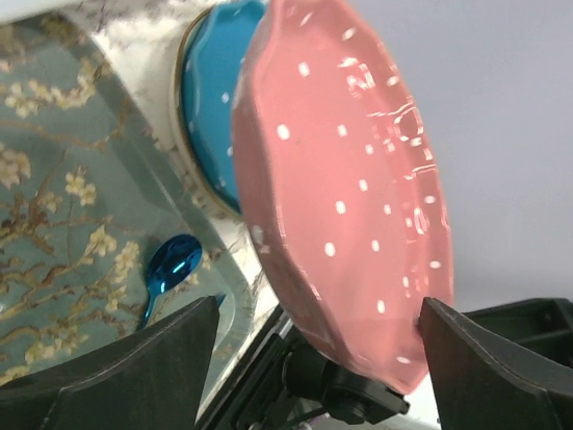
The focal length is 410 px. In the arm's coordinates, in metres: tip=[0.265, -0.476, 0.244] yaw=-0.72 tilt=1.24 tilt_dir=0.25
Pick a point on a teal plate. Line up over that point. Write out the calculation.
Teal plate: at (94, 197)
Going straight down, the gripper lands at: (42, 288)
Offset right in the image ≈ 0.031 m
Offset up in the image ≈ 0.063 m
Image right, in the arm's axes = (cos(yaw), sin(yaw)) = (cos(-0.72), sin(-0.72)) = (0.752, -0.659)
Image up, in the arm's axes = (-sin(yaw), cos(yaw)) = (0.659, 0.752)
Move = offset right · image right + offset up · image up = 0.031 · (0.752, -0.659) + 0.063 · (0.659, 0.752) = (0.065, 0.027) m
Goal = tip + move = (0.265, -0.476) + (0.065, 0.027) = (0.330, -0.449) m
Distance to move = √(0.065² + 0.027²) = 0.070 m
Lined up before moving (within 0.02 m)? 0.070 ≥ 0.02, so no
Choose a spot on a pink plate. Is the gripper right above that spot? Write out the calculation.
Pink plate: at (343, 198)
Going straight down, the gripper lands at: (42, 288)
Offset right in the image ≈ 0.038 m
Offset up in the image ≈ 0.046 m
Image right, in the arm's axes = (cos(yaw), sin(yaw)) = (cos(-0.72), sin(-0.72)) = (0.752, -0.659)
Image up, in the arm's axes = (-sin(yaw), cos(yaw)) = (0.659, 0.752)
Move = offset right · image right + offset up · image up = 0.038 · (0.752, -0.659) + 0.046 · (0.659, 0.752) = (0.059, 0.010) m
Goal = tip + move = (0.265, -0.476) + (0.059, 0.010) = (0.324, -0.466) m
Distance to move = √(0.059² + 0.010²) = 0.060 m
Lined up (within 0.02 m)? 0.060 ≥ 0.02, so no
